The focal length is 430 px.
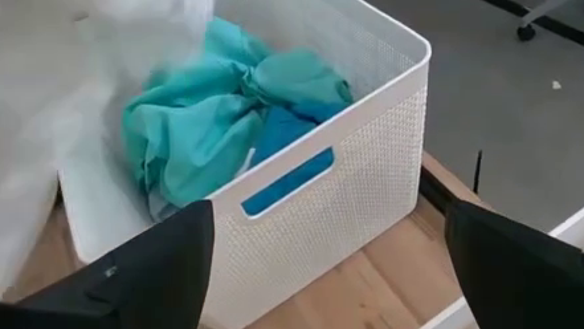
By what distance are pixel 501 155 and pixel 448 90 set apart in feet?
1.272

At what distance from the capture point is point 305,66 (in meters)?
0.479

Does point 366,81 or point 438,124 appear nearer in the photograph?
point 366,81

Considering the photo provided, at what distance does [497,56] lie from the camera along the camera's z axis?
1826mm

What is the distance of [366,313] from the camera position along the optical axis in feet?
1.424

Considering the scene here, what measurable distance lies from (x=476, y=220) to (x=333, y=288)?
0.384 metres

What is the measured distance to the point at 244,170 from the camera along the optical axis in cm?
45.6

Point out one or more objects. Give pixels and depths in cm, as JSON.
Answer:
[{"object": "teal garment", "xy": [219, 116], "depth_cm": 45.3}]

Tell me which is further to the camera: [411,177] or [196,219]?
[411,177]

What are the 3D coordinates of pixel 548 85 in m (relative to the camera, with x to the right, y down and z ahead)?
(1.012, -0.311, 1.660)

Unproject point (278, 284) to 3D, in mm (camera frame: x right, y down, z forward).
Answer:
(-13, 118, 428)

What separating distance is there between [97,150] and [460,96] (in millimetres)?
1603

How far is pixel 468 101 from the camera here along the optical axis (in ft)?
5.638

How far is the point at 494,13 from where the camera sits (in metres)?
2.002

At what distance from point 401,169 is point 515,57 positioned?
5.552 feet

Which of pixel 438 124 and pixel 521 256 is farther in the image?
pixel 438 124

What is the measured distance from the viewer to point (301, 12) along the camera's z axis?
0.513 m

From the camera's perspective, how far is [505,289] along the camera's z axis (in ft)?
0.272
